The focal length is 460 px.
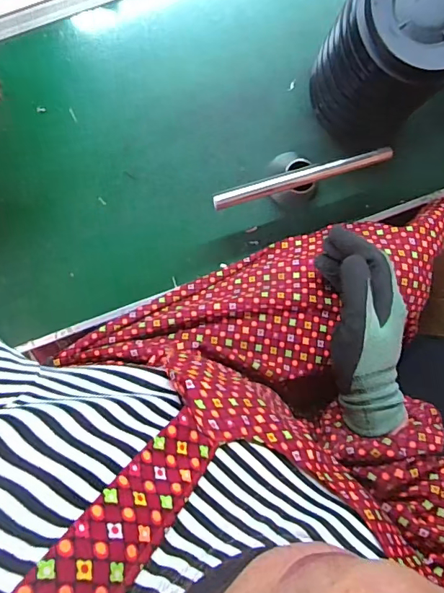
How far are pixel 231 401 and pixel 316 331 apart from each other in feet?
0.583

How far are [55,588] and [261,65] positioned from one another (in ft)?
1.757

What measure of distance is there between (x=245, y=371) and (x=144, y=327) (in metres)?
0.115

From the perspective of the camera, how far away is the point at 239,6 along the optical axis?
0.527m

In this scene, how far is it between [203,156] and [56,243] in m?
0.204

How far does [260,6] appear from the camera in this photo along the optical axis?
1.733 feet

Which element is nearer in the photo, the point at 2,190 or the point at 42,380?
the point at 42,380

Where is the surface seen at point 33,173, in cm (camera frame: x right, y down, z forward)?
(-21.9, -14.3, 53.6)

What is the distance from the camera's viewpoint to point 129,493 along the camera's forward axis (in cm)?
22.2

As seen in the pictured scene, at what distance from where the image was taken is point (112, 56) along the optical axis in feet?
1.724

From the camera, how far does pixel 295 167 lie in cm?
50.6

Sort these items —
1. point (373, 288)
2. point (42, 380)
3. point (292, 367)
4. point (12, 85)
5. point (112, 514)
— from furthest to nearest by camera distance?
point (12, 85)
point (292, 367)
point (373, 288)
point (42, 380)
point (112, 514)

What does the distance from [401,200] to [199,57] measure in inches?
11.70

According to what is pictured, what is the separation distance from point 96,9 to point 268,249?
13.06 inches

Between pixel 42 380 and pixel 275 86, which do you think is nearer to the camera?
pixel 42 380

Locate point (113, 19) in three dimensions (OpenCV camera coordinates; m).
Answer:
(-0.123, -0.314, 0.523)

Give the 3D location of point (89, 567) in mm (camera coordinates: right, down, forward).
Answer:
(-53, 108, 185)

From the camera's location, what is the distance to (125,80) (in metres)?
0.529

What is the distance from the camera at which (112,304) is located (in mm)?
570

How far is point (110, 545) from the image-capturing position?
0.197 meters

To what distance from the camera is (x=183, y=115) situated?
540mm

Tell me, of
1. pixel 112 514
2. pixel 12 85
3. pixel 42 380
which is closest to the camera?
pixel 112 514
